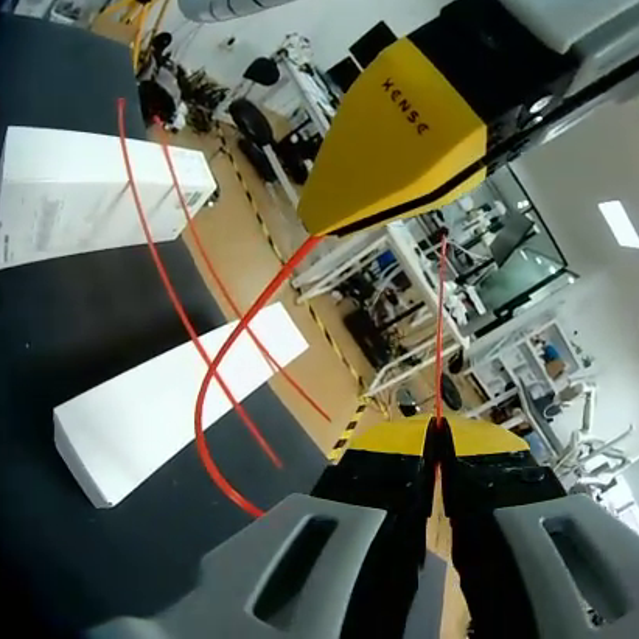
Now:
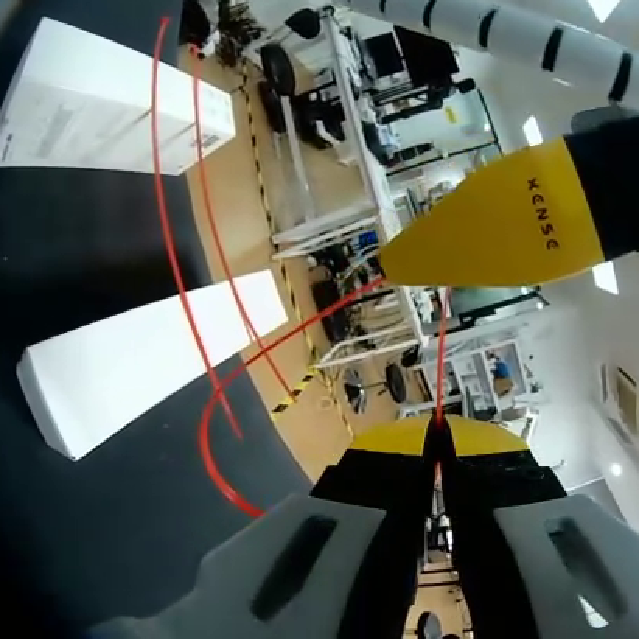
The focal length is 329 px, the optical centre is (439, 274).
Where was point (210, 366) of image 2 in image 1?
[235, 401]
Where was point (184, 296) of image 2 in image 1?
[196, 340]
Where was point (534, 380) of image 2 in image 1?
[584, 354]
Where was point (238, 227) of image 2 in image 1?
[252, 278]
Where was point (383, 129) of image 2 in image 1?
hidden
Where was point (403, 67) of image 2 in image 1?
hidden
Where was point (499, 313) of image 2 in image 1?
[534, 298]
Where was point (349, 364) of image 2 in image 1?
[398, 385]
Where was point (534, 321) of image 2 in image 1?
[569, 296]
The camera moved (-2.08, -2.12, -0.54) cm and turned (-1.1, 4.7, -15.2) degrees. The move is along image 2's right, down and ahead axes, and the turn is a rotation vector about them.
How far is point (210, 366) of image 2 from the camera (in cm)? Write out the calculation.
In image 1: (235, 401)
Lens distortion: too large to triangulate
Depth ~ 19.5 cm
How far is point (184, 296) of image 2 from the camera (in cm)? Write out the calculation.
In image 1: (196, 340)
Lens distortion: too large to triangulate
Depth ~ 18.8 cm
